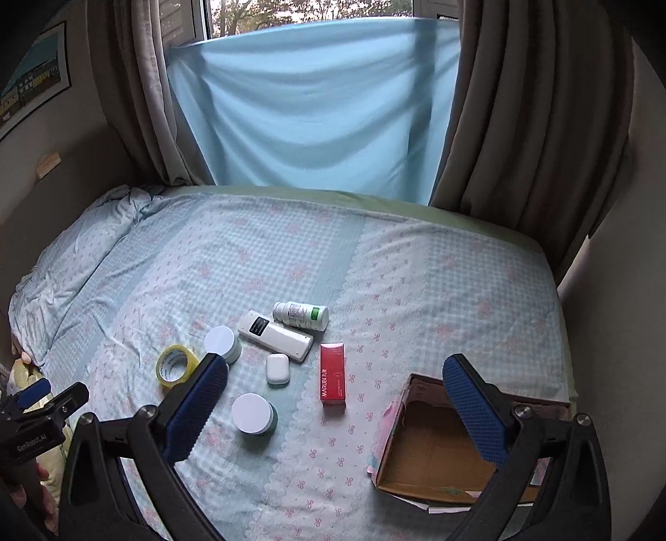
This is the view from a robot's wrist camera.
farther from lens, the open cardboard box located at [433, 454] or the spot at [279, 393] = The spot at [279, 393]
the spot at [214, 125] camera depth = 34.1 inches
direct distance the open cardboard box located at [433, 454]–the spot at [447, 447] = 1.0 inches
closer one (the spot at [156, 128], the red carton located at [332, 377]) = The red carton located at [332, 377]
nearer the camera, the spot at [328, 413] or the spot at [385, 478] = The spot at [385, 478]
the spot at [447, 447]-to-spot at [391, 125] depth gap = 16.5 inches
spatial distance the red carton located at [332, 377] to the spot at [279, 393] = 4.0 inches
